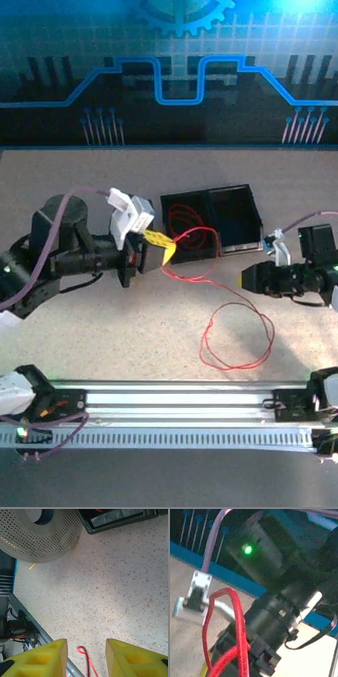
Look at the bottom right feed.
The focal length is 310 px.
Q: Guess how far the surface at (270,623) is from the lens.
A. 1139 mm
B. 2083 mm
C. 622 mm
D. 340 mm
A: D
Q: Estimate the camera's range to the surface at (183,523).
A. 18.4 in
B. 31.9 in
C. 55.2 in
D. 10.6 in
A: B
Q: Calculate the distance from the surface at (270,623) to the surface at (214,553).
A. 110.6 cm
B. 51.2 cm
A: B
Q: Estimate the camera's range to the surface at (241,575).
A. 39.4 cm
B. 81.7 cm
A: B
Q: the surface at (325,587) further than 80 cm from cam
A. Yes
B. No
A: B
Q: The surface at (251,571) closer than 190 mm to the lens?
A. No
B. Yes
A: A
